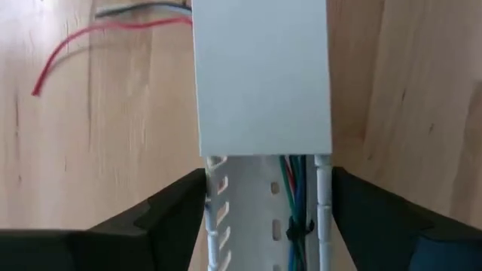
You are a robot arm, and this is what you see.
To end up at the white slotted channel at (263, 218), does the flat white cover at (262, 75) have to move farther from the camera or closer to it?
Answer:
Farther.
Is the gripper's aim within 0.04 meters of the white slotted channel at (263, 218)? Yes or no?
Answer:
Yes.
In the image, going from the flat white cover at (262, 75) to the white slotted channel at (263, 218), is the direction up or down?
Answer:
Down.
